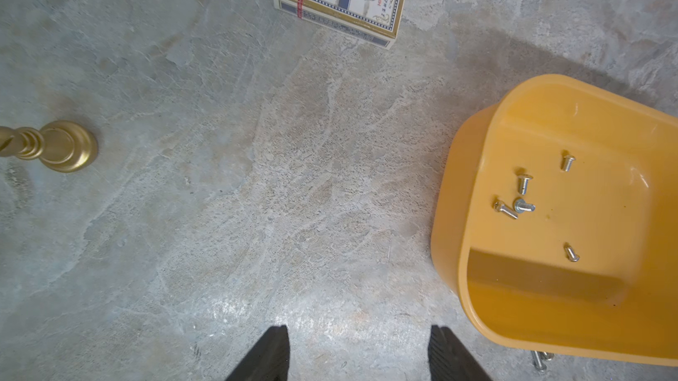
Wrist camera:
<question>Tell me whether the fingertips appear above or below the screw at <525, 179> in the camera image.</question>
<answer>below</answer>
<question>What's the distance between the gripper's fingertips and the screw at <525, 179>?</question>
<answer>approx 20.1 centimetres</answer>
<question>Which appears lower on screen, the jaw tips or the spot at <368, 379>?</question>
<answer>the spot at <368, 379></answer>
